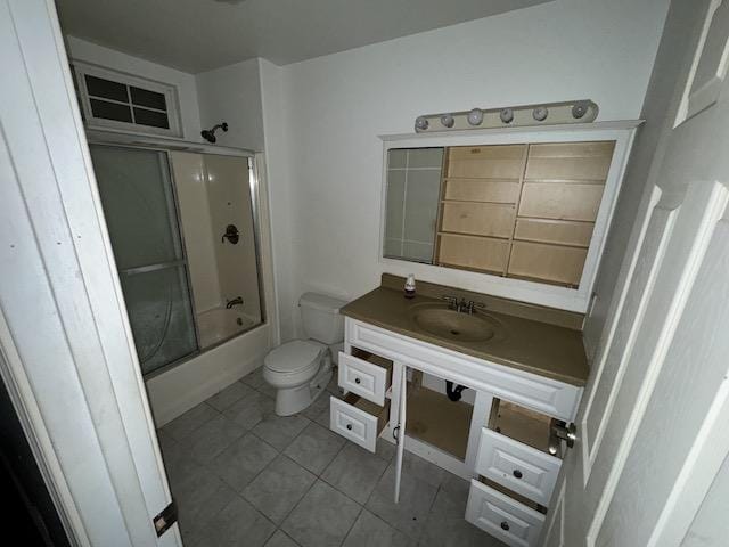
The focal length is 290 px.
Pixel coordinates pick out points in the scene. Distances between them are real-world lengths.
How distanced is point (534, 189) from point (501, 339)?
73 centimetres

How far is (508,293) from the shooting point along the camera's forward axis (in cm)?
154

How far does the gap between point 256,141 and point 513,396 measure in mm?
2164

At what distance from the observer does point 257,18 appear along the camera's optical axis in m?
1.44

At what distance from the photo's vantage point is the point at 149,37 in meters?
1.64

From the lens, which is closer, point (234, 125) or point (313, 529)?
point (313, 529)

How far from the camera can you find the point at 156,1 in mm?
1325

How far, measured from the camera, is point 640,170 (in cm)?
98

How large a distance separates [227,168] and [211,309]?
1320 mm

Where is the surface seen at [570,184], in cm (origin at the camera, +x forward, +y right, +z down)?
(131, 94, -41)

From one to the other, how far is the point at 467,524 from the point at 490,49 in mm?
2223

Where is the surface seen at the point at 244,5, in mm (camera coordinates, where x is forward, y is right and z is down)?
(1327, -556, -1241)

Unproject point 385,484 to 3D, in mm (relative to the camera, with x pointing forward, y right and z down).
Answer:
(1485, 109, 1094)

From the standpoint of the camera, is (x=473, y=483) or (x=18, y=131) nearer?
(x=18, y=131)

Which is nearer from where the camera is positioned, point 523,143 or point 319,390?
point 523,143

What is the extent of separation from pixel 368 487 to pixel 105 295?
1.57m

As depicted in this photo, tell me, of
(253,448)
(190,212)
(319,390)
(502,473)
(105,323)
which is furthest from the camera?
(190,212)

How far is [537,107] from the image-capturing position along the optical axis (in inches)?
50.3

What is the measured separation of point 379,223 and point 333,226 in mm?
388

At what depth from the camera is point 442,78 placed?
1490mm

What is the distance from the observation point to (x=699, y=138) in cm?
41

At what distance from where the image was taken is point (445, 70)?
1476 millimetres

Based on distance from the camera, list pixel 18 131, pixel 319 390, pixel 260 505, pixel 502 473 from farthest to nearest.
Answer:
pixel 319 390 → pixel 260 505 → pixel 502 473 → pixel 18 131
